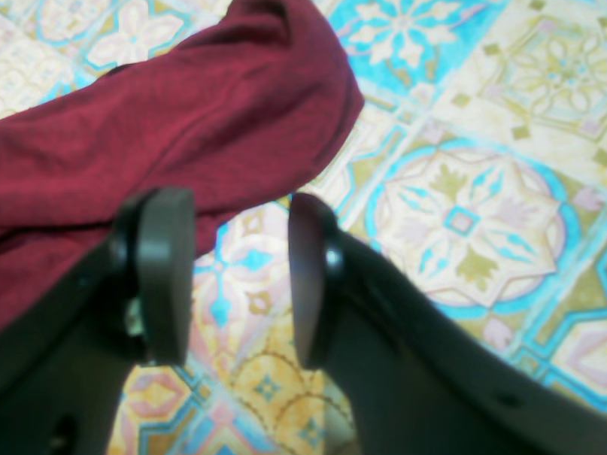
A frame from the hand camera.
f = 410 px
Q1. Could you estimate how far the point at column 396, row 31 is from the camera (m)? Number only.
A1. 0.256

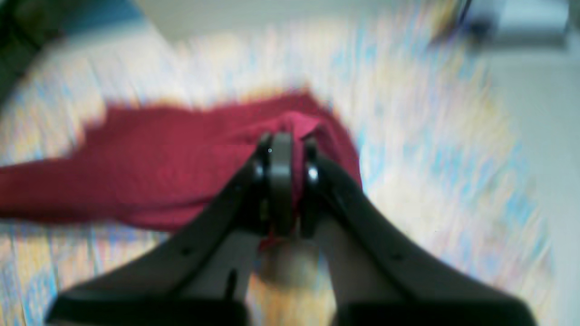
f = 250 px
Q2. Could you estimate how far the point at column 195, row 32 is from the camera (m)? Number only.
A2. 0.616

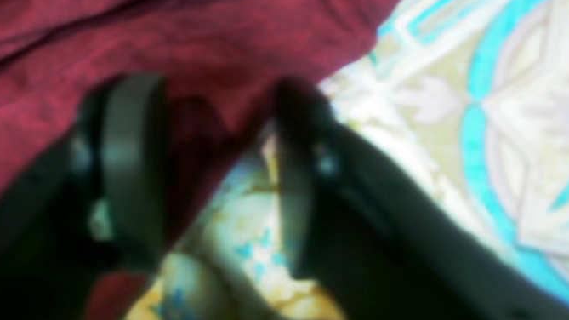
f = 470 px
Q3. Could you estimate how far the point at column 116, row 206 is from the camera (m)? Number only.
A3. 0.082

